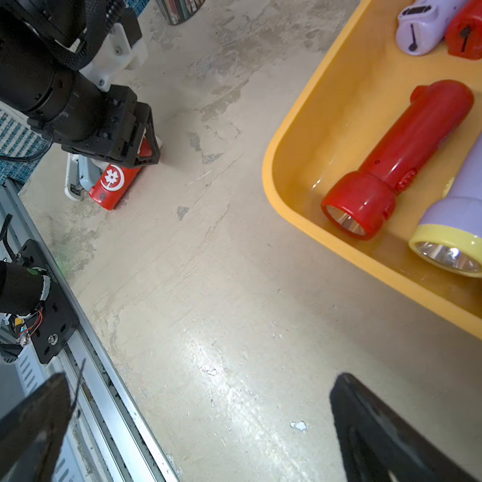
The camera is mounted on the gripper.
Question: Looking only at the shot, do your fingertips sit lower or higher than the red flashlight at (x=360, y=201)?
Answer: In the shot, the fingertips appear lower than the red flashlight at (x=360, y=201).

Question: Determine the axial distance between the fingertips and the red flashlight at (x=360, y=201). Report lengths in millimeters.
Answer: 133 millimeters along the approach axis.

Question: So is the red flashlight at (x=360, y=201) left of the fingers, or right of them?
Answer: The red flashlight at (x=360, y=201)? right.

